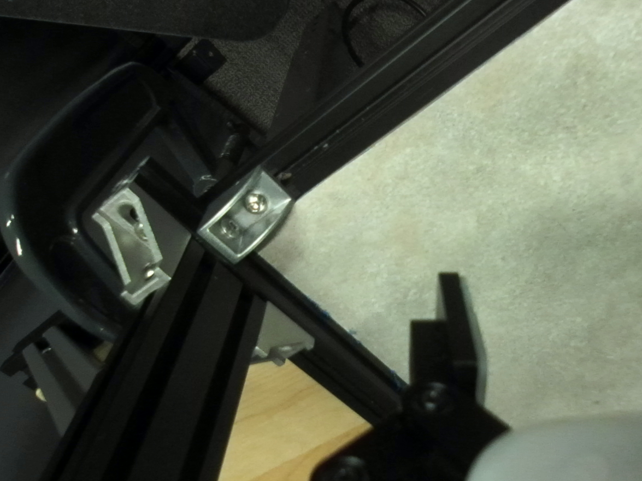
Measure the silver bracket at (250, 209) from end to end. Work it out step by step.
Real size ≈ 3.4 cm
Edge pixels: (212, 246), (277, 184)
Apparent size = √((277 - 212)² + (246 - 184)²) = 90 px
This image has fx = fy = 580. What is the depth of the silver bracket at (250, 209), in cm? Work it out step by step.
Depth = focal length · real size / apparent size = 580 · 3.4 / 90 = 21.9 cm
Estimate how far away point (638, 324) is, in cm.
27.4
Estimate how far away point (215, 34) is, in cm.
36.3
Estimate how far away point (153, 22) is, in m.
0.356
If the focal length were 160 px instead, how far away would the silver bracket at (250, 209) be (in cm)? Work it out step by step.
Depth = focal length · real size / apparent size = 160 · 3.4 / 90 = 6.0 cm
